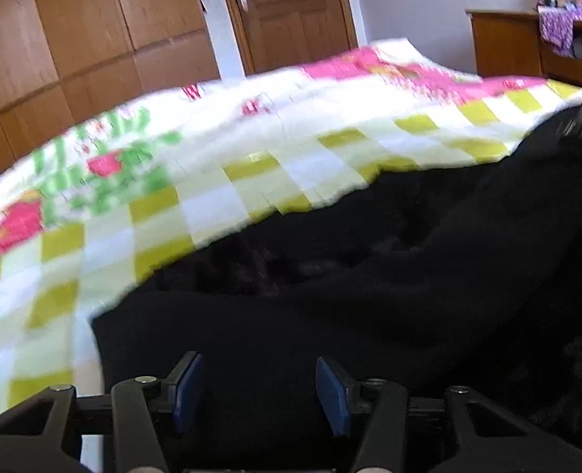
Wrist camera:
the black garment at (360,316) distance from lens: 18.5 cm
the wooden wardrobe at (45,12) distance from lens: 149.4 cm
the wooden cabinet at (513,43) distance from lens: 111.2 cm
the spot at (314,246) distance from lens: 30.7 cm
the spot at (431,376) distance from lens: 15.6 cm
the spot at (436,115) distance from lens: 49.3 cm
